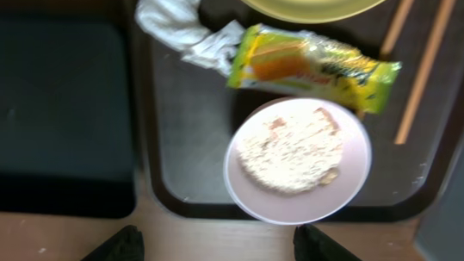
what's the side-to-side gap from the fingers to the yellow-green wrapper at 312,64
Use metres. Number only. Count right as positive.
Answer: 0.083
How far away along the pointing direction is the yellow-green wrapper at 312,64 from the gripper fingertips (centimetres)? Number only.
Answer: 17.1
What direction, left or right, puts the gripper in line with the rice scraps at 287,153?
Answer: right
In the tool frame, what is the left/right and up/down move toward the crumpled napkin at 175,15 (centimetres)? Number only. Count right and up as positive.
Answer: -3.0, 6.4
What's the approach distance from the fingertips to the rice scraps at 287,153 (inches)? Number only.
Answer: 6.5
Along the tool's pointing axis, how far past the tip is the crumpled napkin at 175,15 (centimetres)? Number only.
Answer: 16.1
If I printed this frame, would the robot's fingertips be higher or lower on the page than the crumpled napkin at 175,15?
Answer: lower
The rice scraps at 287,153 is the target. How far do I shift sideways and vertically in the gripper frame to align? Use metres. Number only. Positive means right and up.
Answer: 0.069, -0.056
